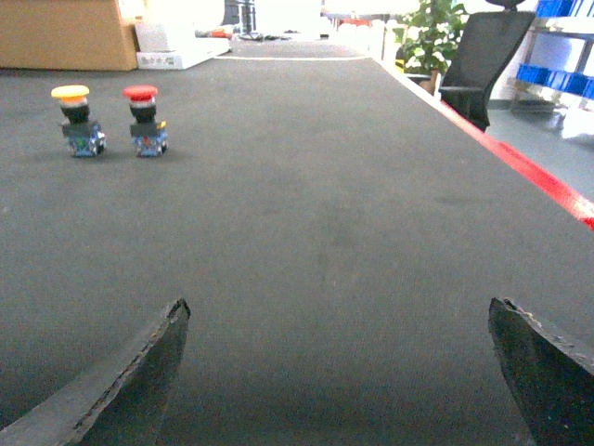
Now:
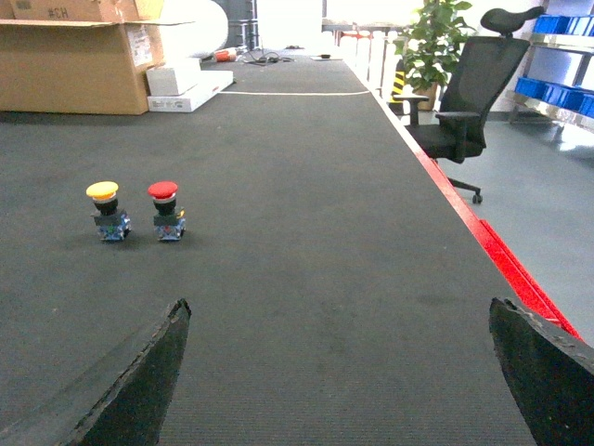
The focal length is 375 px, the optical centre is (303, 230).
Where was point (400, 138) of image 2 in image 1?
[404, 88]
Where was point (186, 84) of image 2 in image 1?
[177, 43]
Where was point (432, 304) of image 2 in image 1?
[454, 204]
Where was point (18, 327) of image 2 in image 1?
out of view
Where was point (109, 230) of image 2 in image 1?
[80, 143]
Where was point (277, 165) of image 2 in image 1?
[273, 105]
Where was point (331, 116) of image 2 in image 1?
[331, 72]
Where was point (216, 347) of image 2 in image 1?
[195, 238]
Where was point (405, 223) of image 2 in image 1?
[415, 145]
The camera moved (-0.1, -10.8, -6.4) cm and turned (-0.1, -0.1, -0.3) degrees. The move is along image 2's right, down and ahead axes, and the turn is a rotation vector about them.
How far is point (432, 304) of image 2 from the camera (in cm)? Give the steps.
In image 1: (454, 204)
Lens distortion: small
Corrected for the turn = (454, 204) rotated by (0.1, 0.1, 0.3) degrees = (455, 204)
Parallax in y = 204 − 304 = -100 px
Pixels from centre = 204 − 230 = -26 px
Depth = (focal length × move down − pixels from centre × move ahead) ÷ parallax = (375 × (-10.8) − (-26) × (-6.4)) ÷ (-100) = (-4050 − 166.4) ÷ (-100) = -4216.4 ÷ (-100) = 42.2 cm
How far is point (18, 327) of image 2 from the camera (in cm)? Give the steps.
In image 1: out of view, so can't triangulate
Depth by eye ≈ 38.3 cm
